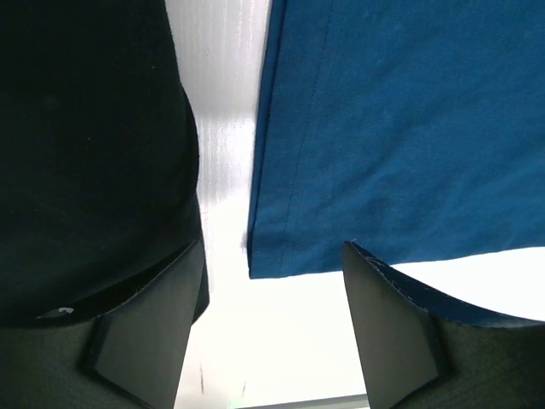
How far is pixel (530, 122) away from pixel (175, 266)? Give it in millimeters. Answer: 201 millimeters
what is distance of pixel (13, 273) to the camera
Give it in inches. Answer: 5.9 inches
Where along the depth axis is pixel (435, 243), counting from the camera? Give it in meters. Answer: 0.225 meters
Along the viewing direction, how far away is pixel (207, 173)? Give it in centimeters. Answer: 17.7 centimeters
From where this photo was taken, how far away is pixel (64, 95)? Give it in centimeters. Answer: 10.6 centimeters
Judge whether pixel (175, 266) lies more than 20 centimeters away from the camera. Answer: no
